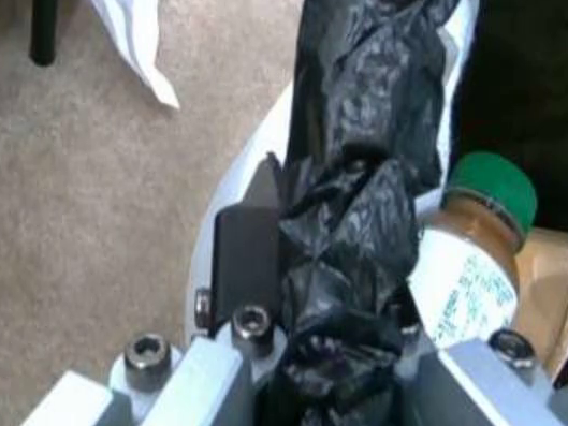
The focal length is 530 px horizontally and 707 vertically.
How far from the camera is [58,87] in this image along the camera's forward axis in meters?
0.538

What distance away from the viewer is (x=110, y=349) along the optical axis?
0.458 m

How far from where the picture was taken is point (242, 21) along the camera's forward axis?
0.711m

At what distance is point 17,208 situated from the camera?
18.45 inches

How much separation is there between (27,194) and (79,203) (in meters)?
0.049

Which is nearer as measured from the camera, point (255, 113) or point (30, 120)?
point (30, 120)

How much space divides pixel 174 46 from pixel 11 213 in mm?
258

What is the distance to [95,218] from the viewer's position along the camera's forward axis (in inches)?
19.65

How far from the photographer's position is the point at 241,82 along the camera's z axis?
66.7 cm

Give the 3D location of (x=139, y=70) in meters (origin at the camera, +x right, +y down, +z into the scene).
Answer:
(-0.160, -0.118, 0.564)

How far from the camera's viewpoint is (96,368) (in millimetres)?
447

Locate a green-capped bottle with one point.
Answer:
(492, 186)

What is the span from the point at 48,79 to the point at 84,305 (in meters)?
0.197

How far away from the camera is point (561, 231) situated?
0.285 m

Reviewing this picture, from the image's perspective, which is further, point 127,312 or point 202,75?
point 202,75

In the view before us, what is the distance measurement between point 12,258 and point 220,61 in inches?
12.48

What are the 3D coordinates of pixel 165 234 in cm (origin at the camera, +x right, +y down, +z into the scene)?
(-12.1, 1.6, 52.7)

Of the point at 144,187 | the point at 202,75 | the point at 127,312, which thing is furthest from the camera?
the point at 202,75
